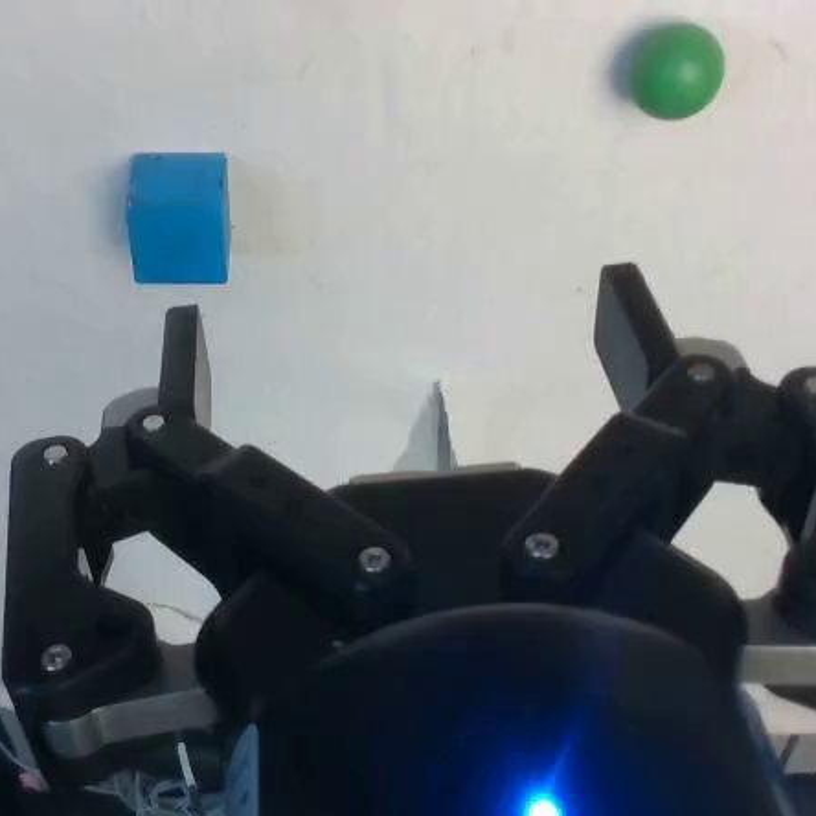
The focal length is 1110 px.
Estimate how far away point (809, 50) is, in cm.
54.5
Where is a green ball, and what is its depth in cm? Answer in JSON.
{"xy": [673, 70], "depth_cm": 51.9}
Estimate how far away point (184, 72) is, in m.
0.56
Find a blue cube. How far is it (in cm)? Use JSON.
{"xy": [177, 217], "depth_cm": 55.7}
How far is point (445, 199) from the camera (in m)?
0.61
